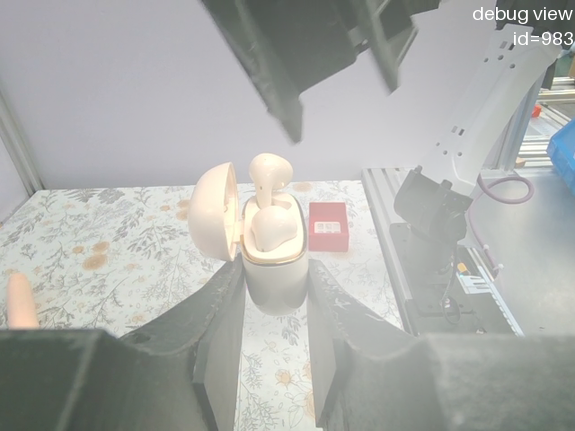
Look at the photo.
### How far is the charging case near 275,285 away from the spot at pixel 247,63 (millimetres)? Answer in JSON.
{"result_mm": 108}

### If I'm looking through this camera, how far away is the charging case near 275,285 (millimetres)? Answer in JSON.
{"result_mm": 125}

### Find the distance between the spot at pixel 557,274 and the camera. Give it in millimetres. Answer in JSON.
{"result_mm": 560}

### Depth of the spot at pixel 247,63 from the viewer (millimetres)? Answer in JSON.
{"result_mm": 178}

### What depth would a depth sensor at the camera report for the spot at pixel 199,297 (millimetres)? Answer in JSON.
{"result_mm": 101}

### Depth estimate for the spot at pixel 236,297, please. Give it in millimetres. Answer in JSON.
{"result_mm": 111}

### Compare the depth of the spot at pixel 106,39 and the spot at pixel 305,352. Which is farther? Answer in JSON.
{"result": "spot at pixel 106,39"}

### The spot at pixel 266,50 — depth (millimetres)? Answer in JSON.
{"result_mm": 185}

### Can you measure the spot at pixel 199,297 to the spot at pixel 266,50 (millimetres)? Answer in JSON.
{"result_mm": 132}

